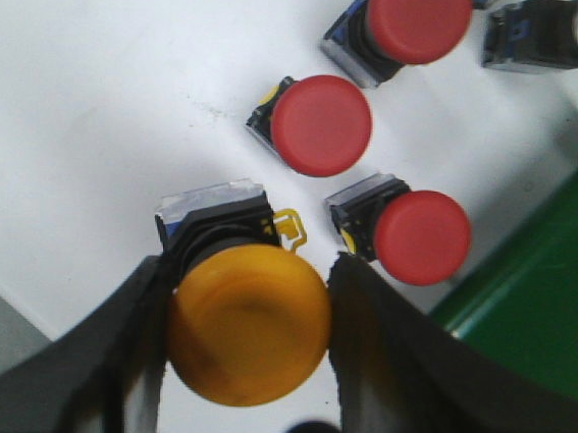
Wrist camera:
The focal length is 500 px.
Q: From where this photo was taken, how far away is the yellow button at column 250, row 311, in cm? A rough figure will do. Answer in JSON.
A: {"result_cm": 11}
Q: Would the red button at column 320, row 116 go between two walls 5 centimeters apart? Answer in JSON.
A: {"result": true}
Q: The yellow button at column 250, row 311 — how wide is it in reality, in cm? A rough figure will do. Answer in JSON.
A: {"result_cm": 4}
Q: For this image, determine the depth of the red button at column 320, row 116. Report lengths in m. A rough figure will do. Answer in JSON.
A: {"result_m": 0.19}
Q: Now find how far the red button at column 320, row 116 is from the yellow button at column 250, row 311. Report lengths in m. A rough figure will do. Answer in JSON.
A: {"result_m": 0.10}
